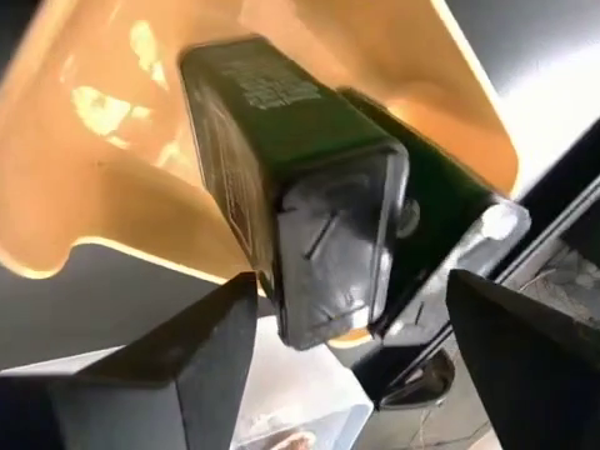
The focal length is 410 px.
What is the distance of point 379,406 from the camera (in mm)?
348

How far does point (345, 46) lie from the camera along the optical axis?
154 millimetres

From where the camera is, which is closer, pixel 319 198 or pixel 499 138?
pixel 319 198

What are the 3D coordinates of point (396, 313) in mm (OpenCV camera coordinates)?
(29, 27, 122)

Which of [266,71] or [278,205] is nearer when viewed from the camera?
[278,205]

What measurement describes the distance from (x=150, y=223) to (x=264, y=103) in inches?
2.89

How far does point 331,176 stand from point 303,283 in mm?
29

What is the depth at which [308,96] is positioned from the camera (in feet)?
0.338

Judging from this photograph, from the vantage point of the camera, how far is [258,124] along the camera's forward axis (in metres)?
0.094

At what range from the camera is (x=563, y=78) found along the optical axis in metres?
0.221

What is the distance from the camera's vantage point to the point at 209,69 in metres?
0.117

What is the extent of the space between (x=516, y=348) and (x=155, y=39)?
5.10 inches

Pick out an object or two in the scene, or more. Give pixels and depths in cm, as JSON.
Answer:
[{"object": "green packet", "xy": [290, 188], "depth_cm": 8.2}]

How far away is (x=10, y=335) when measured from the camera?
0.572ft

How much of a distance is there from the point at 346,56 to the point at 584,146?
207 millimetres

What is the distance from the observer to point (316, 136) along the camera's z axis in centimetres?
8.9

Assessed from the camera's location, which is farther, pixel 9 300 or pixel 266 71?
pixel 9 300

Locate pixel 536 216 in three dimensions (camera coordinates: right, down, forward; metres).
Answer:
(0.176, -0.006, 0.296)
